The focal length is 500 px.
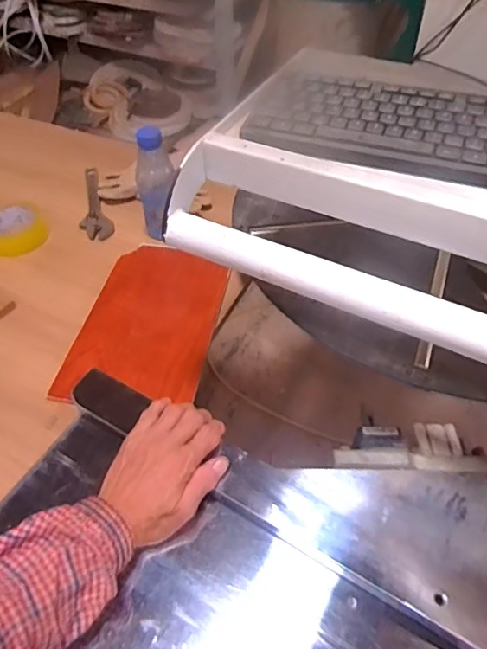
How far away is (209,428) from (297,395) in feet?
3.566

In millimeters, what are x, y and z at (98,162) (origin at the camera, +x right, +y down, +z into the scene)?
(-433, -484, 1437)

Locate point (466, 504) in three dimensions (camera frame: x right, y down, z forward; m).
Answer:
(0.210, 0.167, 0.504)

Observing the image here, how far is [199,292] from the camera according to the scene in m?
0.788

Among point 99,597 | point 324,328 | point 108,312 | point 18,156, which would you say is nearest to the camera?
point 99,597

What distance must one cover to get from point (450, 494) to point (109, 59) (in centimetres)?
249.1

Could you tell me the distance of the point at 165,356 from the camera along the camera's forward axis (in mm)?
720

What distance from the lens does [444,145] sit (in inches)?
18.38

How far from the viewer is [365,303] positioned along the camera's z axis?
43.8 cm

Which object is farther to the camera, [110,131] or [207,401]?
[110,131]

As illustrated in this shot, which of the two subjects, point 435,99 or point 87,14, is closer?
point 435,99

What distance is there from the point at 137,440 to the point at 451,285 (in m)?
0.471

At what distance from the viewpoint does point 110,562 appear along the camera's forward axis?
439mm

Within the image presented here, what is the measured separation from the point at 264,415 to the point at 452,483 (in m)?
1.003

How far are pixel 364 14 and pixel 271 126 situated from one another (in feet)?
5.025

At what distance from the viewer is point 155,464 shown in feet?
1.626

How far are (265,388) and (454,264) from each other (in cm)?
96.8

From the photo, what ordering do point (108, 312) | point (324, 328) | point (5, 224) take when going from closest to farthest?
1. point (324, 328)
2. point (108, 312)
3. point (5, 224)

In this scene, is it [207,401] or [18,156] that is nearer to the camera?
[18,156]

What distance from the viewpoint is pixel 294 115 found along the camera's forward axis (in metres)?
0.506

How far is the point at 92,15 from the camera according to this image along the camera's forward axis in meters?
2.216

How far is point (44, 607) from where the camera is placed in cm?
39.3

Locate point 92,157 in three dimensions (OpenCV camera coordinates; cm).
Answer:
(-44.8, -49.9, 143.5)
